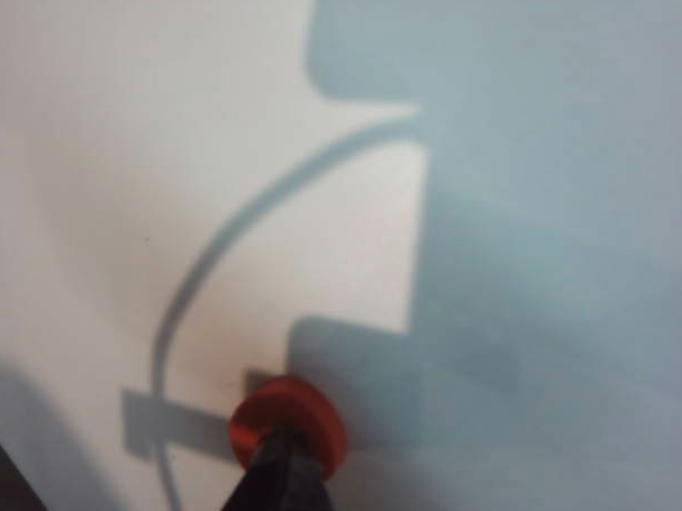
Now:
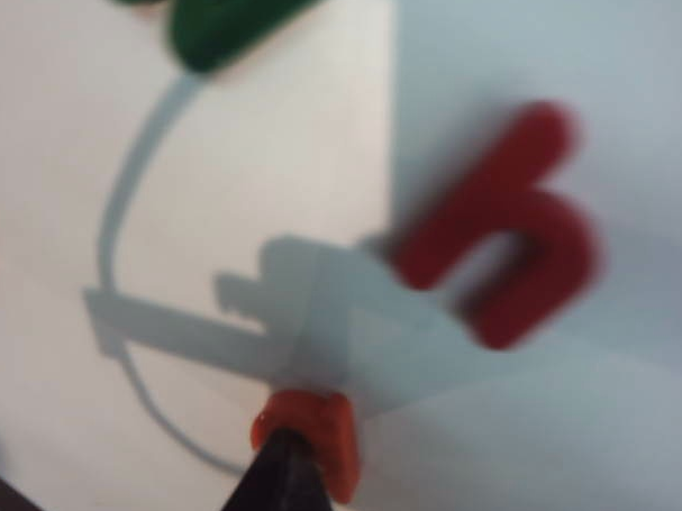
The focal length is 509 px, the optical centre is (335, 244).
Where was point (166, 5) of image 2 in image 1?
out of view
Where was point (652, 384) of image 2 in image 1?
out of view
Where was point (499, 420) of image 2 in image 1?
out of view
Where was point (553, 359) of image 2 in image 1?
out of view
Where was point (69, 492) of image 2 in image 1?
out of view
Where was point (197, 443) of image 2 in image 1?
out of view
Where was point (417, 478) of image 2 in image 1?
out of view
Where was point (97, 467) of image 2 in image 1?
out of view
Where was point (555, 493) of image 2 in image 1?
out of view
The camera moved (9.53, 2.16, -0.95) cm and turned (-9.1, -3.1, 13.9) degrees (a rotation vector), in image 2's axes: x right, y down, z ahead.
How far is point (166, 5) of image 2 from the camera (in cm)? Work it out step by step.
Match in image 1: out of view, so can't triangulate
Estimated depth ≈ 7.2 cm
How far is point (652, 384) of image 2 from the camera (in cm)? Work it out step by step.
Match in image 1: out of view, so can't triangulate
Estimated depth ≈ 7.3 cm
